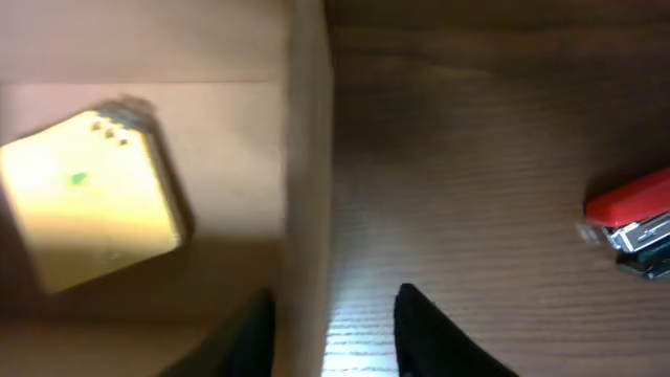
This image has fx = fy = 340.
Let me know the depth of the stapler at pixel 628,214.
Its depth is about 15 cm.
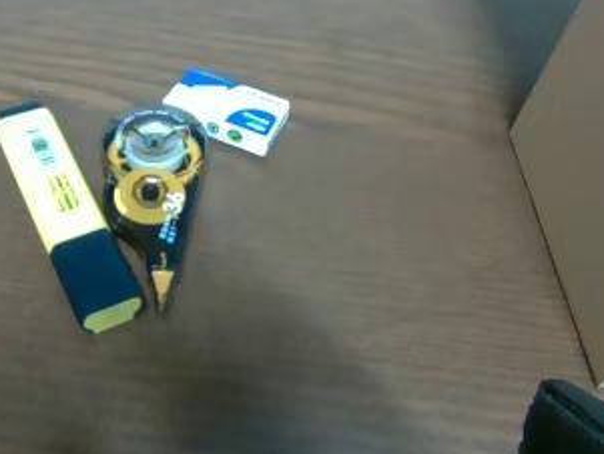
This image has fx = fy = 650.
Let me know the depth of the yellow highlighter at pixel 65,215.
Its depth is about 24 cm.
